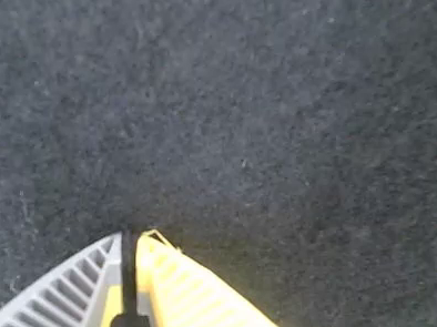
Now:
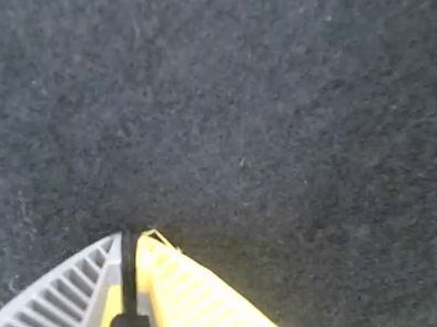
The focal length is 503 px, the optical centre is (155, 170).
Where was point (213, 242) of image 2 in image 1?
[214, 242]
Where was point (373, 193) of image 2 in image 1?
[374, 194]
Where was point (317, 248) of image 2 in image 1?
[318, 249]
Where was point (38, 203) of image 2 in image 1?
[40, 203]
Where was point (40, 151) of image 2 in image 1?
[42, 151]
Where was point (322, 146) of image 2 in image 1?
[323, 148]
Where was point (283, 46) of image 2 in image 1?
[286, 47]
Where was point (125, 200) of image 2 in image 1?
[127, 200]
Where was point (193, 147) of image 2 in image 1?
[195, 148]
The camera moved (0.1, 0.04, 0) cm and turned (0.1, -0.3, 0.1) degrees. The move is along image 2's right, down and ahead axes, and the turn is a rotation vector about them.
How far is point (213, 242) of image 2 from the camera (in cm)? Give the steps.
In image 1: (214, 242)
Lens distortion: small
Corrected for the turn = (214, 242) rotated by (-0.1, 0.3, -0.1) degrees = (217, 243)
Parallax in x = 217 - 213 = 4 px, too small to triangulate
Depth ≈ 11.3 cm
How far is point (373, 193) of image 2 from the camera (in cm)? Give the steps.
In image 1: (374, 194)
Lens distortion: small
Corrected for the turn = (374, 194) rotated by (-0.1, 0.3, -0.1) degrees = (377, 195)
Parallax in x = 377 - 373 = 4 px, too small to triangulate
Depth ≈ 10.9 cm
